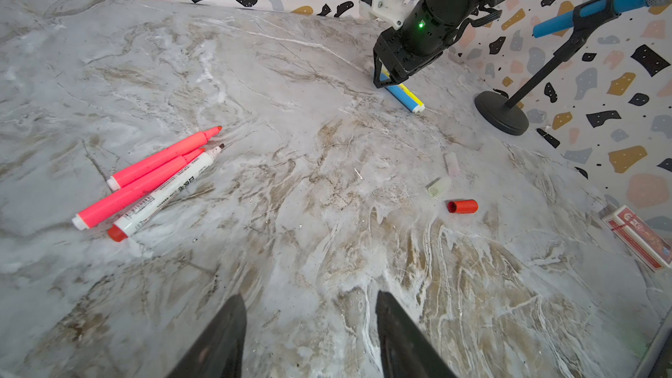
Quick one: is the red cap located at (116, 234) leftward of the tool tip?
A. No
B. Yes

B

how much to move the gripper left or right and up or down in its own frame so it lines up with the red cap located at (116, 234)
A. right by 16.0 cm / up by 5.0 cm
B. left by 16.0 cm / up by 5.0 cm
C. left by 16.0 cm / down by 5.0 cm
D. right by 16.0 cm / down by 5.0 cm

C

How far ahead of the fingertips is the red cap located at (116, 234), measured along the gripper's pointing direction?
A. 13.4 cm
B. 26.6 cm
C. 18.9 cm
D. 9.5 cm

D

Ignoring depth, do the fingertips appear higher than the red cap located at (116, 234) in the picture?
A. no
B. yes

A

